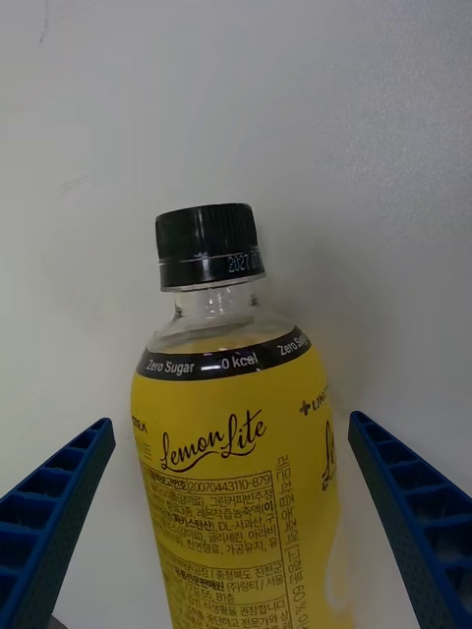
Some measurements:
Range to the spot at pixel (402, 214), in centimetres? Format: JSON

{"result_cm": 12.0}

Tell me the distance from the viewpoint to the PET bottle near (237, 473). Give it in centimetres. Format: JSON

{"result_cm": 9.6}

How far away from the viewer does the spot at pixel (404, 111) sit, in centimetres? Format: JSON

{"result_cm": 11.3}

